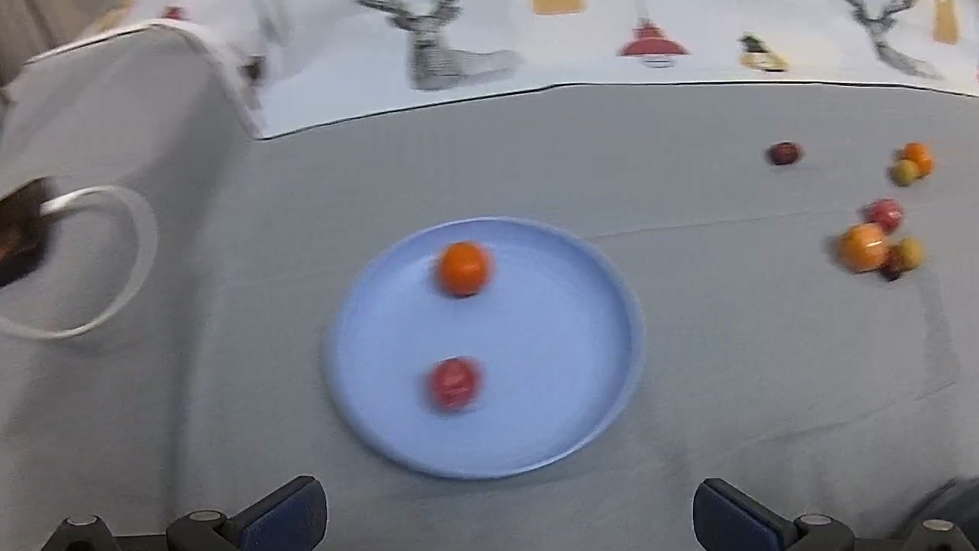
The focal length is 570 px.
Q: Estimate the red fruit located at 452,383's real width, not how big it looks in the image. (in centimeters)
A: About 3.3 cm.
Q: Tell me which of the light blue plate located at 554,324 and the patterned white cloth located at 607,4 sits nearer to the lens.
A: The light blue plate.
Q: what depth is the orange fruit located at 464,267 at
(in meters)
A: About 0.386 m.
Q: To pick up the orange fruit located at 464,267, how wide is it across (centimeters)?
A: About 3.8 cm.
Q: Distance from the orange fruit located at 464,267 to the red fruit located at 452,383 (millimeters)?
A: About 90 mm.
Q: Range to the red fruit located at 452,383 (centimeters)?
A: About 33.8 cm.
